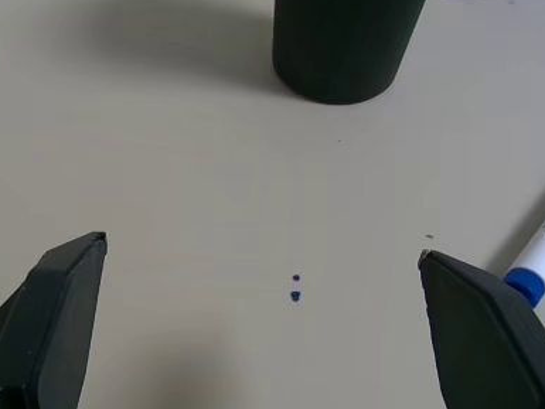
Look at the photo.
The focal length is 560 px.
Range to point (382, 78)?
About 27.2 cm.
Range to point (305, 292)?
About 20.5 cm.
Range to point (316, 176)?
About 24.4 cm.
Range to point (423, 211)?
About 23.5 cm.
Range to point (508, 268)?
About 21.9 cm.
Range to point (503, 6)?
About 34.6 cm.
